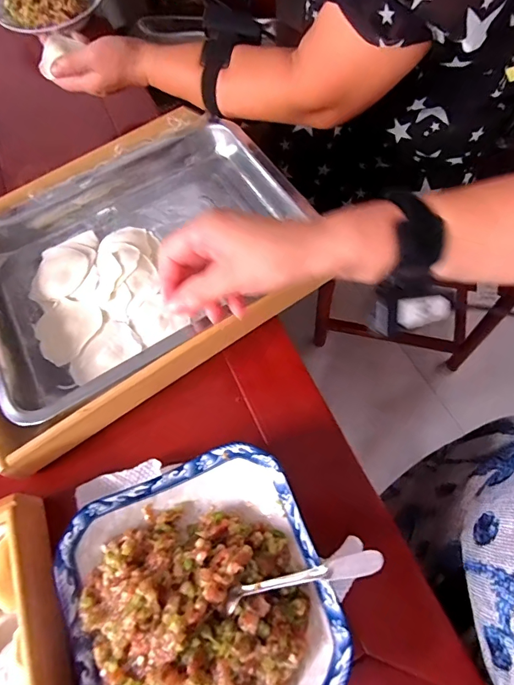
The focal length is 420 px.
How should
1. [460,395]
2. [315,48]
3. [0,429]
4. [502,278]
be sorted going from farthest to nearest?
[460,395], [315,48], [0,429], [502,278]

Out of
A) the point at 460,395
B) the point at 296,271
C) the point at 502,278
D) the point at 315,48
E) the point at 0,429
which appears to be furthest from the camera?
the point at 460,395

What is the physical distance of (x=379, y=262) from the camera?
0.291m

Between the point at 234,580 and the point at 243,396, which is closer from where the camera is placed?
the point at 234,580

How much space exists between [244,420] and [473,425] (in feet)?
2.867

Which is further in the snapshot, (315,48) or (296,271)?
(315,48)

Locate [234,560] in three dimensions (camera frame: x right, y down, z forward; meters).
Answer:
(-0.015, 0.155, 0.300)

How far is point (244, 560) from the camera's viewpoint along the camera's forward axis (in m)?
0.303

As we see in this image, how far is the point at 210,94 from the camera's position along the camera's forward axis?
50.3 cm

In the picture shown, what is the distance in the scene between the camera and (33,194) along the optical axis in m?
0.486

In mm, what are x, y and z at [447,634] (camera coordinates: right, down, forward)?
(142, 215, 307)

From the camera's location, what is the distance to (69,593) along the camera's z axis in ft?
1.041

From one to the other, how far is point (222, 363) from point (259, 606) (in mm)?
205

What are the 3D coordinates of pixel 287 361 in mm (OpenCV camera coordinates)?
(30, 18, 404)

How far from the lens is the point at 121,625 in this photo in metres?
0.291

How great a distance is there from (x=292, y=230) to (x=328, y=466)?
0.667ft

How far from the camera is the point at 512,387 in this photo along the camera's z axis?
101.5 cm

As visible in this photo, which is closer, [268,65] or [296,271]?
[296,271]

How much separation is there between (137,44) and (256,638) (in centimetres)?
60.2

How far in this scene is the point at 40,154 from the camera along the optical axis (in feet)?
1.870

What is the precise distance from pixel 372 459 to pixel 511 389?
39.0 cm

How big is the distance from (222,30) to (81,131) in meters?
0.234

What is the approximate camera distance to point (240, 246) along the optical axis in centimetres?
29.3
